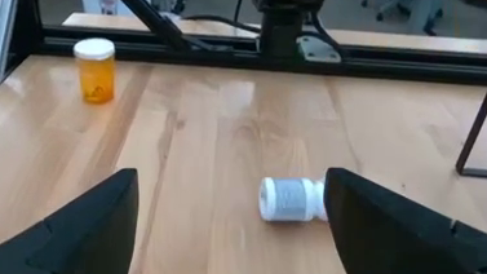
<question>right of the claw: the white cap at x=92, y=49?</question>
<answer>No.</answer>
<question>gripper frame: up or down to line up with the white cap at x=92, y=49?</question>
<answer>down</answer>
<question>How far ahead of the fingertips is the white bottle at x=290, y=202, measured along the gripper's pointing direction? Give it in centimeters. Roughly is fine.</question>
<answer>19</answer>
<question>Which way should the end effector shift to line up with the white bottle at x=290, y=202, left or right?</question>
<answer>right</answer>
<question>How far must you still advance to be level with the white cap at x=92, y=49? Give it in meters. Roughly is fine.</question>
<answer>0.37</answer>
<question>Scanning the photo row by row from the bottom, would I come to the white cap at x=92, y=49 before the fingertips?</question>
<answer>No.</answer>
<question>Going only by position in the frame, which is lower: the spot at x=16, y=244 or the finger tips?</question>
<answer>The spot at x=16, y=244.</answer>
